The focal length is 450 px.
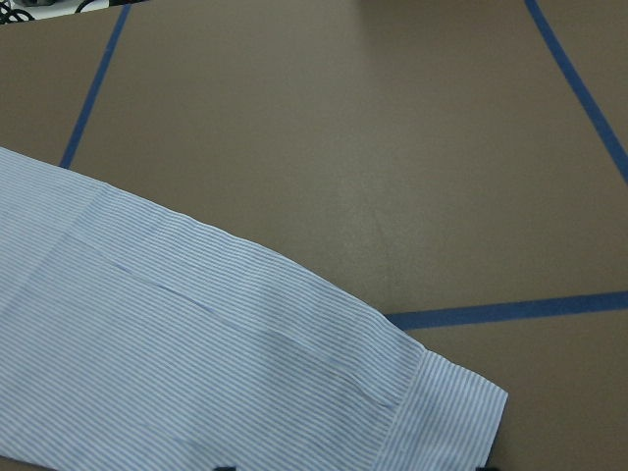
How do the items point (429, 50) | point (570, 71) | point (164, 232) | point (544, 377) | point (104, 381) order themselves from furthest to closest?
1. point (429, 50)
2. point (570, 71)
3. point (164, 232)
4. point (104, 381)
5. point (544, 377)

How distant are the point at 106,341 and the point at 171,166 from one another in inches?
5.48

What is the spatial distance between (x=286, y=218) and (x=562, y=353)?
17.6 cm

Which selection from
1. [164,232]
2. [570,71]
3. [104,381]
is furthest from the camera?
[570,71]

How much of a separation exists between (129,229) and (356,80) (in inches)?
8.31

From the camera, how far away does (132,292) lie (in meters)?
0.283

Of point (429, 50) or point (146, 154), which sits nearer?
point (146, 154)

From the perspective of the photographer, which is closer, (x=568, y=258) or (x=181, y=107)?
(x=568, y=258)

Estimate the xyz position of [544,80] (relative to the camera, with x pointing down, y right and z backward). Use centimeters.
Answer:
(-11.6, 17.3, -34.2)

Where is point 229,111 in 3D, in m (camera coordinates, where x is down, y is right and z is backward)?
(-0.100, -0.070, -0.371)

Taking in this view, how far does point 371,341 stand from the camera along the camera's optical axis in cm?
24.3

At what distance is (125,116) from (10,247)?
0.457 feet

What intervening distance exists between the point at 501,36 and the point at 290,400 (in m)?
0.335

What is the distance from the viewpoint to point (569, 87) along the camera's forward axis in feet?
1.098

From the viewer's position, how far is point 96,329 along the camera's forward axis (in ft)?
0.893

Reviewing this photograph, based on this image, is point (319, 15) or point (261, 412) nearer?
point (261, 412)

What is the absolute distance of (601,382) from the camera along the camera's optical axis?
0.219 meters

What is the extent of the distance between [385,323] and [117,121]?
0.937 feet

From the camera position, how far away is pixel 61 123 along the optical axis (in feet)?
1.289

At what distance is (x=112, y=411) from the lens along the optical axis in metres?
0.242

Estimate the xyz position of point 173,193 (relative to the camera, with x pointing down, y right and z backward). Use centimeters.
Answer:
(-2.9, -10.2, -32.7)

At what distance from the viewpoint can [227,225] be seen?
305 millimetres

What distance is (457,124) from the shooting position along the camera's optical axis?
1.079ft
